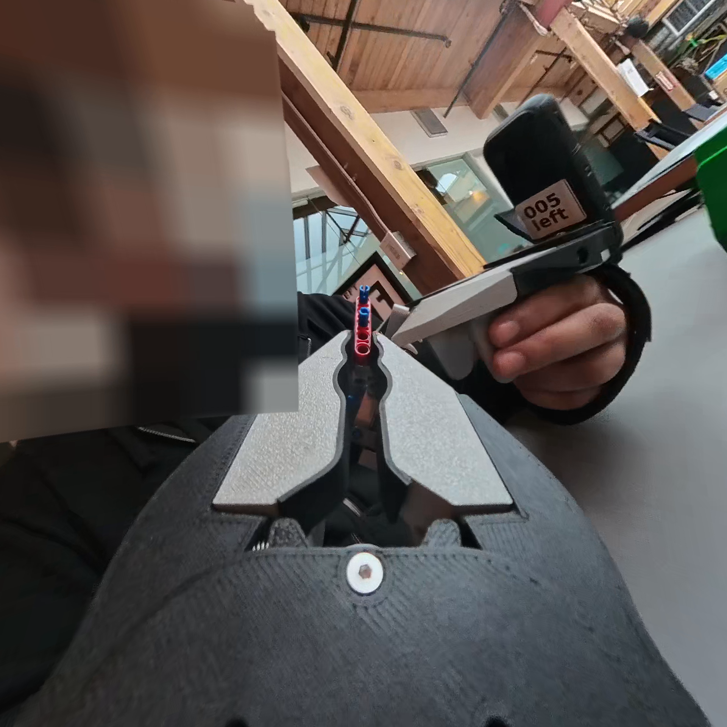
Query: Which is closer to the camera if you compare the spot at pixel (620,298) and the spot at pixel (645,491)?
Result: the spot at pixel (645,491)
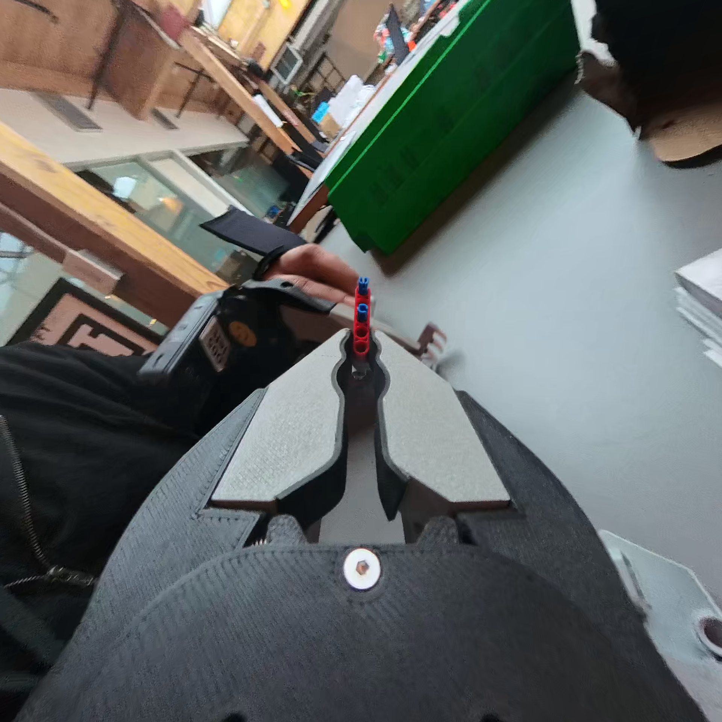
Query: Which is closer to the camera if you compare the spot at pixel (410,343) and the spot at pixel (175,98)?
Result: the spot at pixel (410,343)
